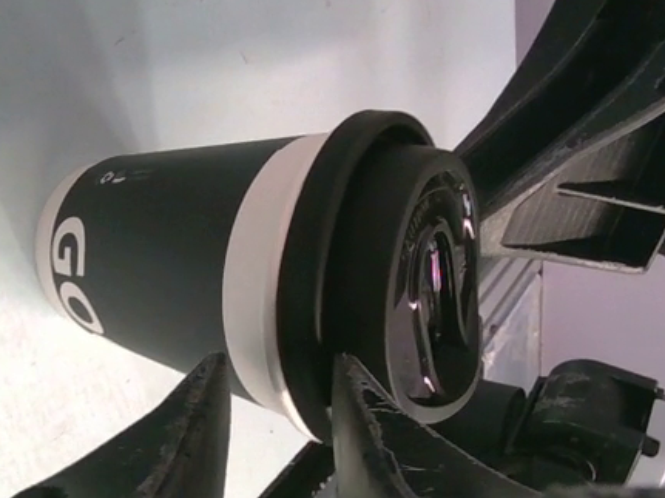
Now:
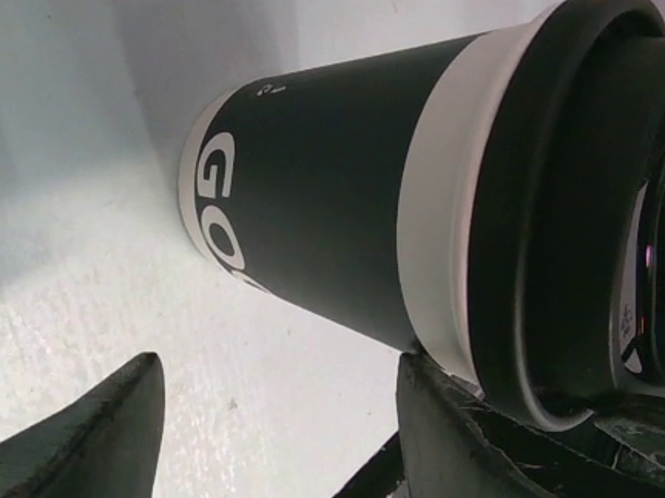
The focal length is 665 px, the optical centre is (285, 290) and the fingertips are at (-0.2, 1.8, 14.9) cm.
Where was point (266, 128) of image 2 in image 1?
[110, 217]
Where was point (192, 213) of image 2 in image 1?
[50, 282]
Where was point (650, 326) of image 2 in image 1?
[429, 362]
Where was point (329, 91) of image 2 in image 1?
[161, 187]
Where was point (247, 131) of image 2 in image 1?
[94, 218]
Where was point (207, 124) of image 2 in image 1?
[58, 203]
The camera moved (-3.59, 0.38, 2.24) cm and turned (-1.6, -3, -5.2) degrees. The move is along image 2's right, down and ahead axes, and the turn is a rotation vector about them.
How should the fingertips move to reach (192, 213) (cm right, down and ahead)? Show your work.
Match in image 1: (50, 282)
Lens distortion: small
Without the rotation = (50, 282) rotated by (1.6, 3, 5.2) degrees = (91, 244)
Disparity in x = 91 - 192 = -101 px
Pixels from centre = 91 - 285 = -194 px
Depth = (focal length · move right - pixels from centre · move ahead) / disparity = (665 · (-3.59) - (-194) · 2.24) / (-101) = (-2387.35 - (-434.56)) / (-101) = -1952.79 / (-101) = 19.3 cm
Right of the camera = (x - centre x) · depth / focal length = (192 - 285) · 19.3 / 665 = -2.7 cm
Down from the camera = (y - centre y) · depth / focal length = (213 - 290) · 19.3 / 665 = -2.2 cm
Offset = (right, down, depth) - fingertips = (-2.7, -2.2, 19.3) - (-0.2, 1.8, 14.9) = (-2.5, -4.0, 4.4) cm
Is that point where the fingertips would close? no
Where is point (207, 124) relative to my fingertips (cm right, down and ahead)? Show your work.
Match in image 1: (58, 203)
Lens distortion: small
Without the rotation = (58, 203) rotated by (1.6, 3, 5.2) degrees = (105, 167)
Disparity in x = 105 - 207 = -102 px
Pixels from centre = 105 - 285 = -180 px
Depth = (focal length · move right - pixels from centre · move ahead) / disparity = (665 · (-3.59) - (-180) · 2.24) / (-102) = (-2387.35 - (-403.2)) / (-102) = -1984.15 / (-102) = 19.5 cm
Right of the camera = (x - centre x) · depth / focal length = (207 - 285) · 19.5 / 665 = -2.3 cm
Down from the camera = (y - centre y) · depth / focal length = (124 - 290) · 19.5 / 665 = -4.9 cm
Offset = (right, down, depth) - fingertips = (-2.3, -4.9, 19.5) - (-0.2, 1.8, 14.9) = (-2.1, -6.7, 4.6) cm
Is that point where the fingertips would close? no
